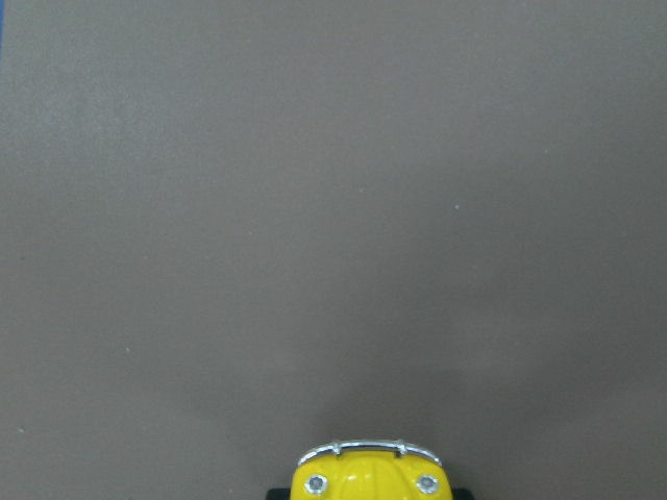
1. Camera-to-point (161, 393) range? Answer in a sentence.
The camera is separated from point (161, 393) by 17.1 cm.
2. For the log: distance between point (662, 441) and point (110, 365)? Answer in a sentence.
Between point (662, 441) and point (110, 365), the distance is 19.4 cm.
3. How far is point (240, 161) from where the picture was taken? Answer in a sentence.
The camera sees point (240, 161) at a depth of 18.1 cm.
